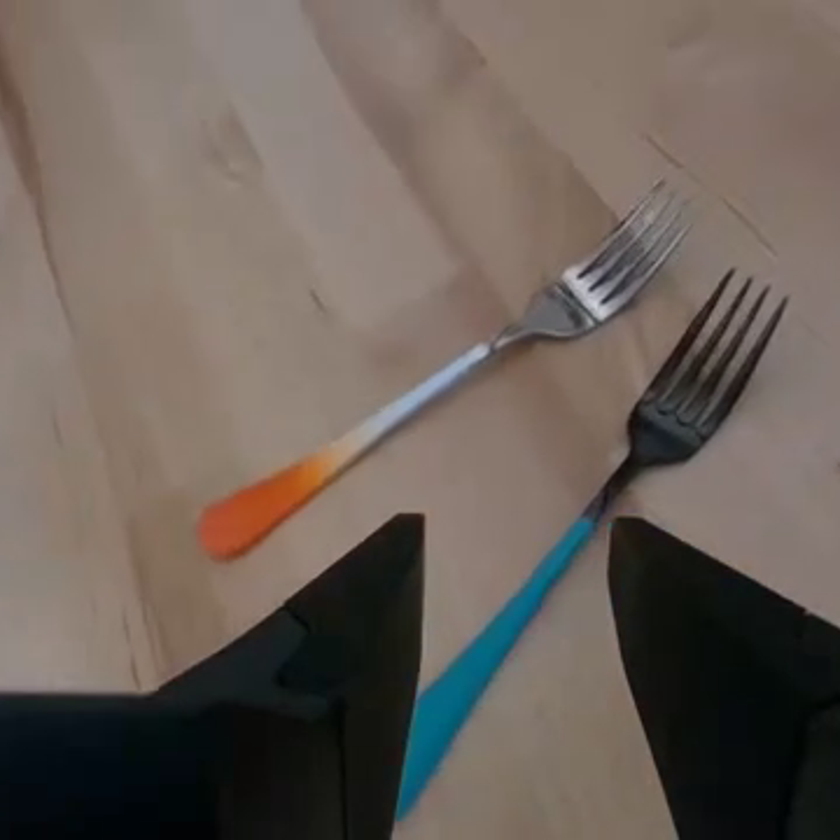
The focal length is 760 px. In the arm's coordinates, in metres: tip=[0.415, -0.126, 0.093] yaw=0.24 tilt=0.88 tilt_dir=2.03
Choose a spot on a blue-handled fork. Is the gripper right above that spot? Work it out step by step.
Blue-handled fork: at (533, 596)
Spot straight below the gripper: (600, 676)
Error right in the image: about -0.015 m
Error up in the image: about 0.020 m
Image right, in the arm's axes = (cos(yaw), sin(yaw)) = (cos(0.24), sin(0.24)) = (0.971, 0.238)
Image up, in the arm's axes = (-sin(yaw), cos(yaw)) = (-0.238, 0.971)
Move = error right * image right + error up * image up = -0.015 * (0.971, 0.238) + 0.020 * (-0.238, 0.971) = (-0.019, 0.016) m
Target = tip + move = (0.415, -0.126) + (-0.019, 0.016) = (0.396, -0.110) m
Length of the move = sqrt((-0.019)^2 + 0.016^2) = 0.025 m
Lined up (within 0.02 m)? 0.025 >= 0.02, so no
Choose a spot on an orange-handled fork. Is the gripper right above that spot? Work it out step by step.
Orange-handled fork: at (393, 418)
Spot straight below the gripper: (600, 676)
Error right in the image: about -0.054 m
Error up in the image: about 0.075 m
Image right, in the arm's axes = (cos(yaw), sin(yaw)) = (cos(0.24), sin(0.24)) = (0.971, 0.238)
Image up, in the arm's axes = (-sin(yaw), cos(yaw)) = (-0.238, 0.971)
Move = error right * image right + error up * image up = -0.054 * (0.971, 0.238) + 0.075 * (-0.238, 0.971) = (-0.070, 0.060) m
Target = tip + move = (0.415, -0.126) + (-0.070, 0.060) = (0.345, -0.066) m
Length of the move = sqrt((-0.070)^2 + 0.060^2) = 0.092 m
Lined up (within 0.02 m)? 0.092 >= 0.02, so no
